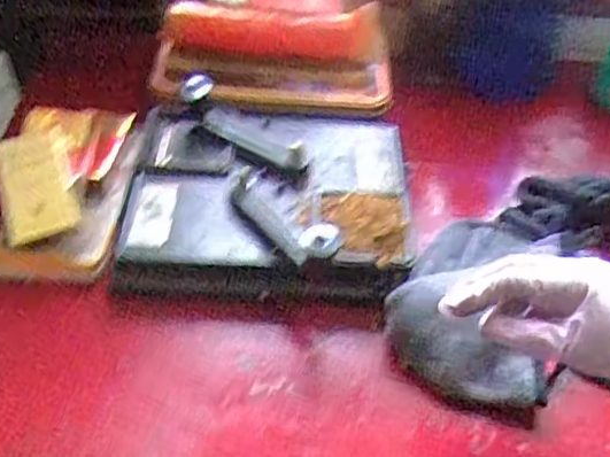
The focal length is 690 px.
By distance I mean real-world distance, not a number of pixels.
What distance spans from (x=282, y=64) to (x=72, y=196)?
0.245 meters

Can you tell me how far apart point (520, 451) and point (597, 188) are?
261 mm

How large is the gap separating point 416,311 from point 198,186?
0.716 ft

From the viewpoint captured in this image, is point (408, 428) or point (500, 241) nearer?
point (408, 428)

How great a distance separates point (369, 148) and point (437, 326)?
19.6 cm

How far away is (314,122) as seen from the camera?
2.198 ft

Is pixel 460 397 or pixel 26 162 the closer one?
pixel 460 397

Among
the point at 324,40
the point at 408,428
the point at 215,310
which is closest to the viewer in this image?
the point at 408,428

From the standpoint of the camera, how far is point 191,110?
651 mm

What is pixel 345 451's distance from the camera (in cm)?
49.2

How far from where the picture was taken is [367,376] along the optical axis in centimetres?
52.8

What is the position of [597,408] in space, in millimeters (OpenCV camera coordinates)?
(216, 132, 507)

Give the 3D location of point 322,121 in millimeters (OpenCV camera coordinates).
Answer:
(17, -105, 674)

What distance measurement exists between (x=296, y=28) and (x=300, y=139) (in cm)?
12.0

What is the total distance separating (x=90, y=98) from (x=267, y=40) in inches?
7.69

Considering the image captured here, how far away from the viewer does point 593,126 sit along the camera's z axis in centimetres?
74.9

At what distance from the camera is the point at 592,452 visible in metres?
0.495

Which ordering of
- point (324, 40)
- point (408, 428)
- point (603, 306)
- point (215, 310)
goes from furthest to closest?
point (324, 40) > point (215, 310) > point (408, 428) > point (603, 306)

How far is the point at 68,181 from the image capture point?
58.4 cm

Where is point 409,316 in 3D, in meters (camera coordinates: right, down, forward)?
(0.080, 0.067, 0.527)

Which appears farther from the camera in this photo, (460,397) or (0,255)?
(0,255)

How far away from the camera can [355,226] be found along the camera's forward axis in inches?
22.42

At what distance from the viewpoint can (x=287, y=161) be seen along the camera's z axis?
0.614 metres
